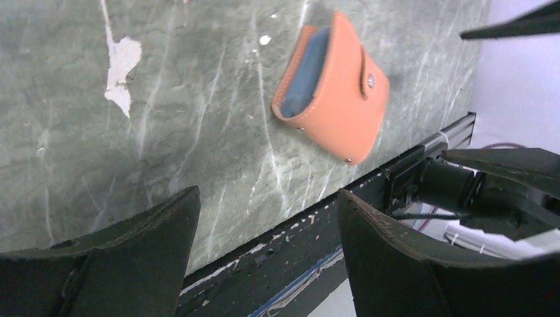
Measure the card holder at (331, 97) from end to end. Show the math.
True span ≈ 7.5 cm
Edges: (315, 141), (358, 37)
Span in pixels = √((358 − 315)² + (141 − 37)²) = 113 px
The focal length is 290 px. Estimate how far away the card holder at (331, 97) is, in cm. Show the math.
Distance from the camera = focal length × true span ÷ span in pixels = 290 × 7.5 ÷ 113 = 19.2 cm
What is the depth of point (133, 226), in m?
0.091
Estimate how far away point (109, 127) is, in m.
0.124
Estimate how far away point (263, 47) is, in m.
0.171
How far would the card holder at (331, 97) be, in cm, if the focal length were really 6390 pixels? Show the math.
Distance from the camera = focal length × true span ÷ span in pixels = 6390 × 7.5 ÷ 113 = 424.1 cm
